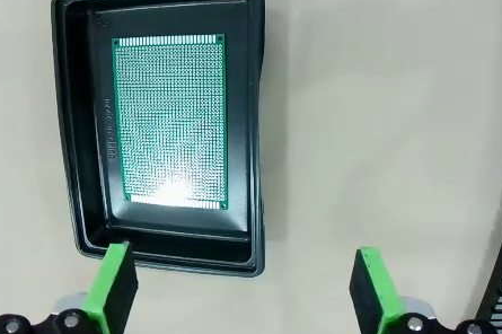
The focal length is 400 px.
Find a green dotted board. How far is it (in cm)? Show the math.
Location: (168, 76)
Edge pixels: (168, 37), (174, 205)
Span in pixels = √((174 - 168)² + (205 - 37)²) = 168 px
True span ≈ 11.8 cm
Depth = focal length × true span / span in pixels = 400 × 11.8 / 168 = 28.1 cm
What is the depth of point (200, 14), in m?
0.250
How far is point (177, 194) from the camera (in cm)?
28.6
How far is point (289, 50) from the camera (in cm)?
24.5
